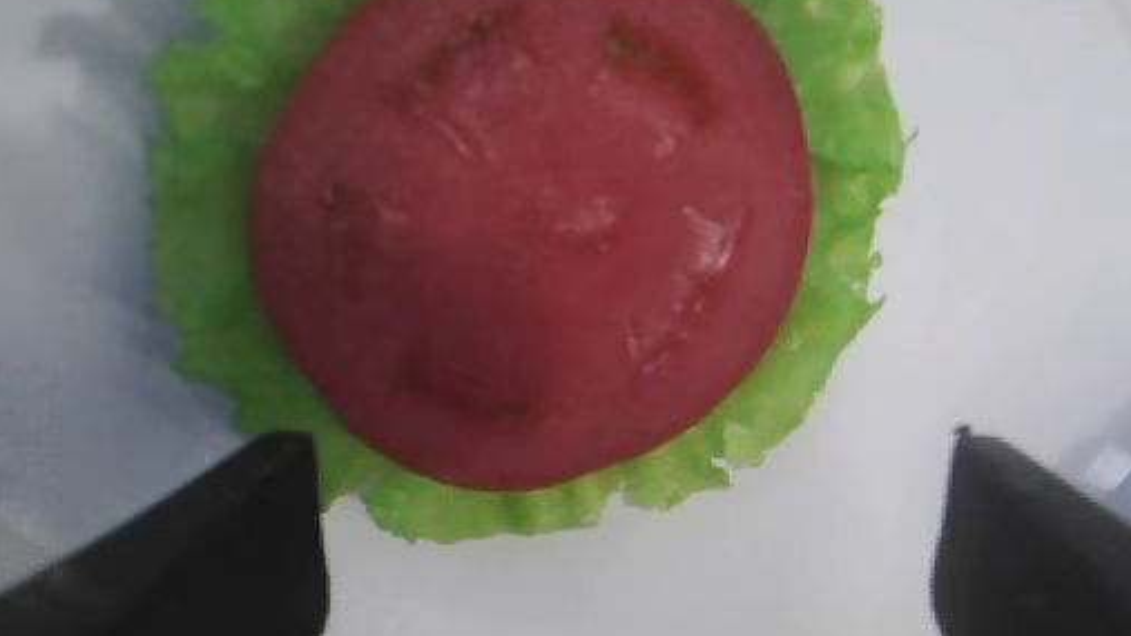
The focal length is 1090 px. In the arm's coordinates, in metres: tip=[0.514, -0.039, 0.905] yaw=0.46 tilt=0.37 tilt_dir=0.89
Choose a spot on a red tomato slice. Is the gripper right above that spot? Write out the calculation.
Red tomato slice: pixel (534, 204)
Going straight down, the gripper lands at: (540, 400)
Error right in the picture ~ 0.000 m
Error up in the picture ~ 0.029 m
Picture right, in the arm's axes = (cos(yaw), sin(yaw)) = (cos(0.46), sin(0.46)) = (0.896, 0.444)
Picture up, in the arm's axes = (-sin(yaw), cos(yaw)) = (-0.444, 0.896)
Move = error right * picture right + error up * picture up = 0.000 * (0.896, 0.444) + 0.029 * (-0.444, 0.896) = (-0.013, 0.026) m
Target = tip + move = (0.514, -0.039) + (-0.013, 0.026) = (0.501, -0.013) m
Distance to move = sqrt((-0.013)**2 + 0.026**2) = 0.029 m
Lined up (within 0.02 m)? 0.029 >= 0.02, so no
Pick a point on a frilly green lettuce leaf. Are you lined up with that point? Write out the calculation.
Frilly green lettuce leaf: pixel (210, 237)
Going straight down, the gripper lands at: (540, 400)
Error right in the picture ~ -0.043 m
Error up in the picture ~ 0.026 m
Picture right, in the arm's axes = (cos(yaw), sin(yaw)) = (cos(0.46), sin(0.46)) = (0.896, 0.444)
Picture up, in the arm's axes = (-sin(yaw), cos(yaw)) = (-0.444, 0.896)
Move = error right * picture right + error up * picture up = -0.043 * (0.896, 0.444) + 0.026 * (-0.444, 0.896) = (-0.050, 0.004) m
Target = tip + move = (0.514, -0.039) + (-0.050, 0.004) = (0.464, -0.035) m
Distance to move = sqrt((-0.050)**2 + 0.004**2) = 0.050 m
Lined up (within 0.02 m)? 0.050 >= 0.02, so no
